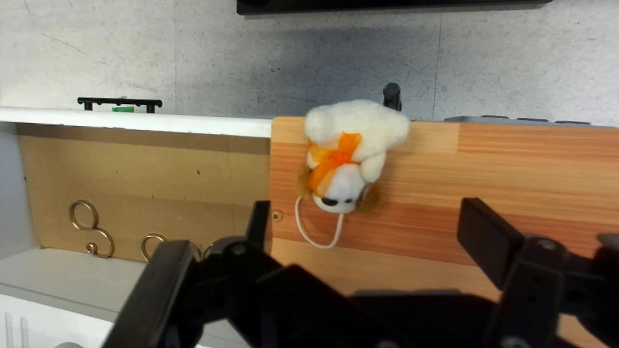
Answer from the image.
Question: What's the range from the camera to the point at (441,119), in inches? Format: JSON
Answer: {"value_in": 29.0}

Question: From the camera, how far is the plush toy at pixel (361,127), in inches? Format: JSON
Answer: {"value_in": 7.3}

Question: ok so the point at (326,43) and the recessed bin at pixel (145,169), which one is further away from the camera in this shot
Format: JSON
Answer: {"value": "point at (326,43)"}

